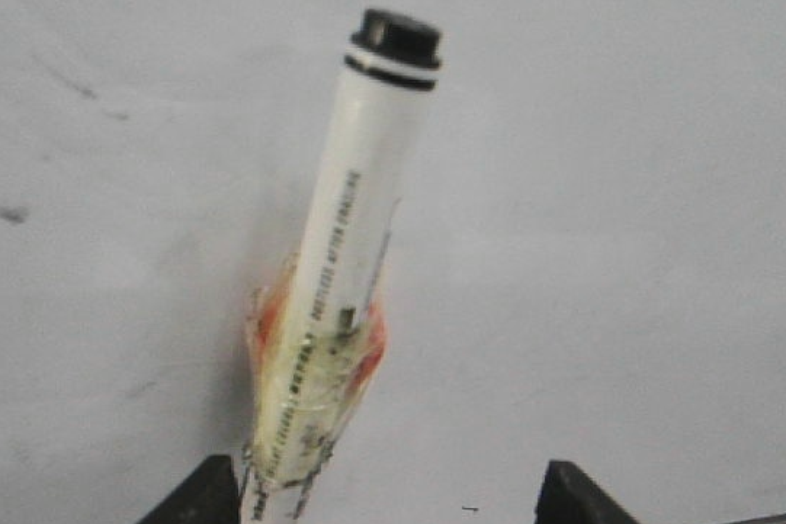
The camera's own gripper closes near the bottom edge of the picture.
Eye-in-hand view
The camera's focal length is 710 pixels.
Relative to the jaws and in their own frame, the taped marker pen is 1.4 cm left, 1.6 cm up and 2.6 cm forward.
